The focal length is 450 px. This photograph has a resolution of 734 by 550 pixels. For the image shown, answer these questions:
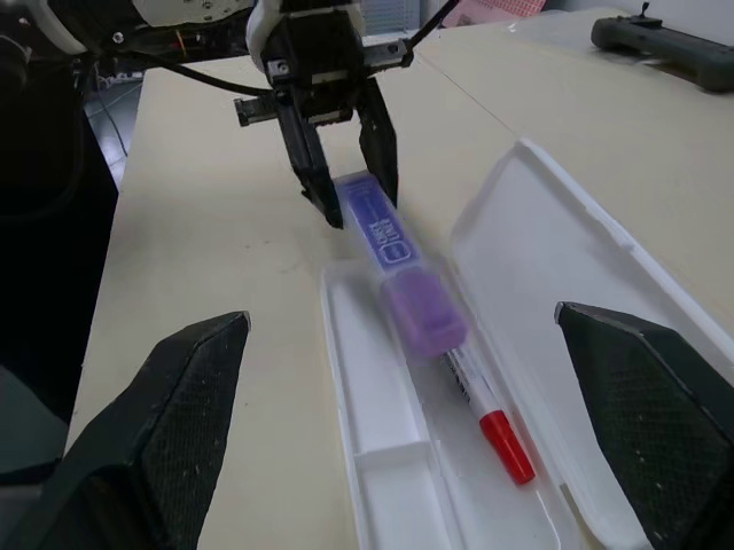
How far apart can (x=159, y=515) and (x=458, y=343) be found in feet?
0.610

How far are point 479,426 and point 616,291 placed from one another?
9.1cm

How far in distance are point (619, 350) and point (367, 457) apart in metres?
0.165

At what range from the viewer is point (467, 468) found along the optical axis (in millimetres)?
218

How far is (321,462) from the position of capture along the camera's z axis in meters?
0.223

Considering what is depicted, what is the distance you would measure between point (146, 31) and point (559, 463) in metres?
0.337

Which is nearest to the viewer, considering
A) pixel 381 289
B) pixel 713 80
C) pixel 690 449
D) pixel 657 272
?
pixel 690 449

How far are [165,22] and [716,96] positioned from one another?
2.053 feet

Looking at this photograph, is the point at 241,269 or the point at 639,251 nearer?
the point at 639,251

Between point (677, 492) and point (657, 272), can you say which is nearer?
point (677, 492)

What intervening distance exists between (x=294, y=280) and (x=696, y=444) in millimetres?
270

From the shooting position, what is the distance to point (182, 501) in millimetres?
66

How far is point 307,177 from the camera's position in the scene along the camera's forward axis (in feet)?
0.799

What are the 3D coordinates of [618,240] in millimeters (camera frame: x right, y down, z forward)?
(111, -14, 189)

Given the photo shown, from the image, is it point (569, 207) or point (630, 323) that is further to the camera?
point (569, 207)

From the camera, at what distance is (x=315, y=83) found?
24.4 cm

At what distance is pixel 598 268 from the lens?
203mm

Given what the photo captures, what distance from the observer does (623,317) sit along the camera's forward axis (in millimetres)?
84

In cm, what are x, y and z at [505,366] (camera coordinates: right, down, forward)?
(8.1, 5.1, 24.6)

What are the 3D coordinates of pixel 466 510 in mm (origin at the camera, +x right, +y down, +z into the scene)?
(50, 109, 205)

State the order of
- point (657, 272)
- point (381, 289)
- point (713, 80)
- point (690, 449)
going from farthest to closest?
point (713, 80) → point (381, 289) → point (657, 272) → point (690, 449)

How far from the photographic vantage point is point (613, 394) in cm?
8.0

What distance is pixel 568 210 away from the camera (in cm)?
22.3
